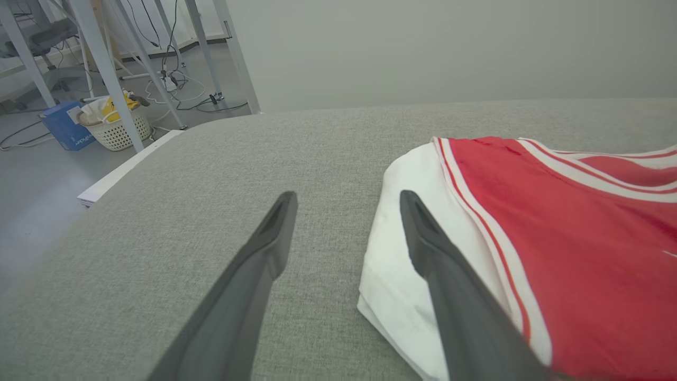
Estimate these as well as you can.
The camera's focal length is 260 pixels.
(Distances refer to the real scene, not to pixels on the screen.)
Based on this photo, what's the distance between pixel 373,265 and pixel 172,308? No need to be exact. 0.13 m
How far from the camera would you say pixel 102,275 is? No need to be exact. 0.19 m
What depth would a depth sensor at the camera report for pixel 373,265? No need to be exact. 0.15 m
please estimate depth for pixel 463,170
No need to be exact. 0.20 m
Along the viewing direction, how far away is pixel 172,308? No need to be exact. 0.16 m
